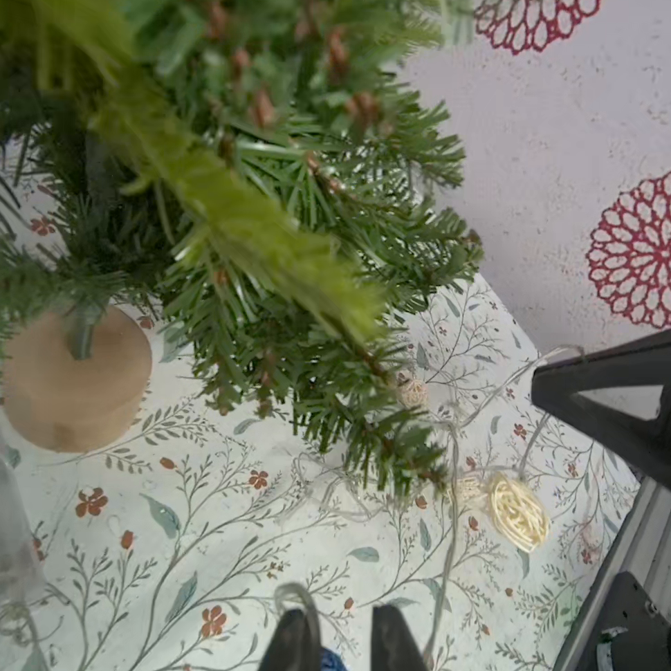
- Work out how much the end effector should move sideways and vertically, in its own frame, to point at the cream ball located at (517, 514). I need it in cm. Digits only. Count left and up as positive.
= [-15.4, -22.4]
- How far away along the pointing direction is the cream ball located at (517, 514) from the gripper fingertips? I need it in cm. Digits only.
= 26.8
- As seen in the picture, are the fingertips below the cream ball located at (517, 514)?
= yes
